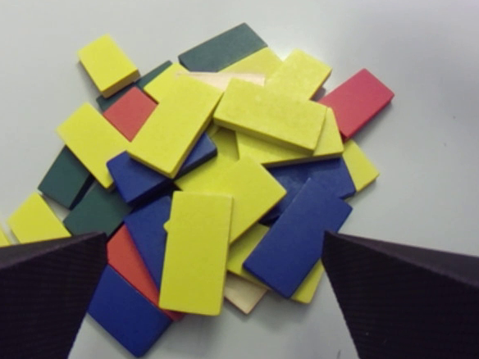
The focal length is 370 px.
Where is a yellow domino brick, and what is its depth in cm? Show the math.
Pixel: (200, 211)
Opposite edges: (189, 312), (203, 194)
Size in the image = sqrt((203 - 189)^2 + (312 - 194)^2) = 119 px
Physical size ≈ 4.1 cm
Distance from the camera = focal length * physical size / size in the image = 370 * 4.1 / 119 = 12.7 cm
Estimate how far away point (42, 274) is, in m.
0.071
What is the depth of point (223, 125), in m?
0.150
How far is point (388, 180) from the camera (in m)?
0.152
